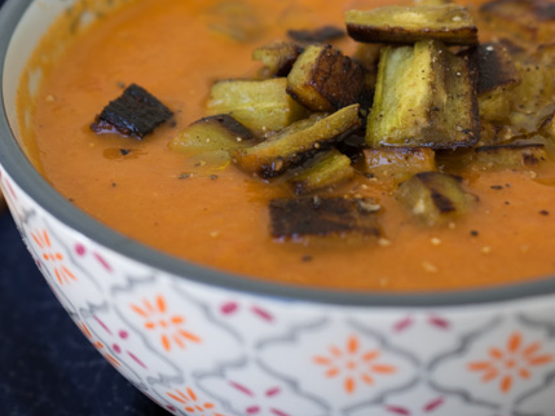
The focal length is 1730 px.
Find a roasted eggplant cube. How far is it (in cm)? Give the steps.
Pixel: (413, 23)
Edges: (347, 23), (475, 23)
Apparent size = 475 − 347 = 128 px
Real size ≈ 2.4 cm
Distance from the camera = focal length × real size / apparent size = 1730 × 2.4 / 128 = 32.4 cm
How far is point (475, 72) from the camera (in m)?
0.323
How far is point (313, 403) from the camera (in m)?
0.269
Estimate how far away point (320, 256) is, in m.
0.288
